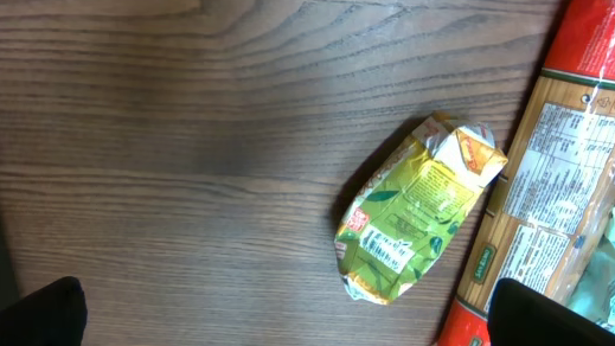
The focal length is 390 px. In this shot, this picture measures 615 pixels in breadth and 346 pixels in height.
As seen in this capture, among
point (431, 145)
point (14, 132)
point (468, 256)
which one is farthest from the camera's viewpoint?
point (468, 256)

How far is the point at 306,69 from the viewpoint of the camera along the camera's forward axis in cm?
26.2

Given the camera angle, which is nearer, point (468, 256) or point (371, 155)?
point (371, 155)

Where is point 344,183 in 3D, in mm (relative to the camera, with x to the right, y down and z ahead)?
(27, 7, 293)

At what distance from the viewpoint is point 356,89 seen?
269 millimetres

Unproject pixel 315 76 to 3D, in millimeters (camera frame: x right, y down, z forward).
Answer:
(5, -66, 264)

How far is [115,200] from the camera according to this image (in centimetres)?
28.4

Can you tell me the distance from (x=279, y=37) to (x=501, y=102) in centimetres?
16.4

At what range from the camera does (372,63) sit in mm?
263

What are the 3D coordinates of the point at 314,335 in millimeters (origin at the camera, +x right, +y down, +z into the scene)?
(6, 143, 341)

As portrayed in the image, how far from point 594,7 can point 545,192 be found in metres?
0.116

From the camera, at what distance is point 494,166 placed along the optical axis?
232mm

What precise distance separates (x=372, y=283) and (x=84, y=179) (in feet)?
0.730

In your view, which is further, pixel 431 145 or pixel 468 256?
pixel 468 256

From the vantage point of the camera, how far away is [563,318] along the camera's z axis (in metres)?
0.073

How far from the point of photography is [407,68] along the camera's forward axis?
0.266 meters

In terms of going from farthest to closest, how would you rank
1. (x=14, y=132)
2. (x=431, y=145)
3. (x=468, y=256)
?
(x=468, y=256)
(x=14, y=132)
(x=431, y=145)

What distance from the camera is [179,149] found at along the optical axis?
0.274 meters

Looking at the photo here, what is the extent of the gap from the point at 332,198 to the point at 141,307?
0.187 meters

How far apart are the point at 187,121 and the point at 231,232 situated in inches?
3.67

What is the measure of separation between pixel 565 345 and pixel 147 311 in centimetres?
32.2

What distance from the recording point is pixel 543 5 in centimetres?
25.9

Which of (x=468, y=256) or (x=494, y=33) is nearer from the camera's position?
(x=494, y=33)
